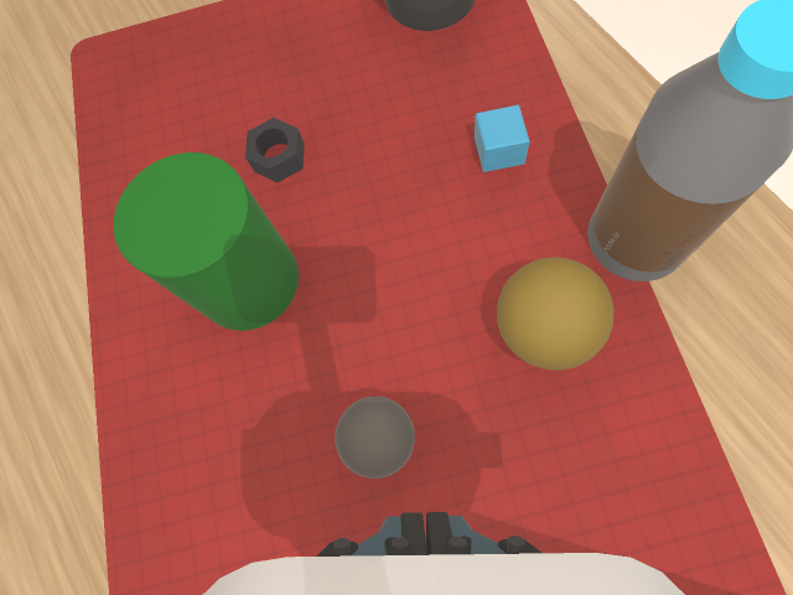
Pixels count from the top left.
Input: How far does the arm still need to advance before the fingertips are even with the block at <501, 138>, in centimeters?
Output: 18.2 cm
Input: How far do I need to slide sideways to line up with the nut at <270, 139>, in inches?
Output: 3.3 in to the left
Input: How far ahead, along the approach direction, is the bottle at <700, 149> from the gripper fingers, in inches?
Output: 2.5 in
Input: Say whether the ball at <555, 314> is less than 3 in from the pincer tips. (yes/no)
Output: No
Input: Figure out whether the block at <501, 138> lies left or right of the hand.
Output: Right
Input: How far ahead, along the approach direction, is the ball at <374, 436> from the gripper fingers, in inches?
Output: 3.8 in
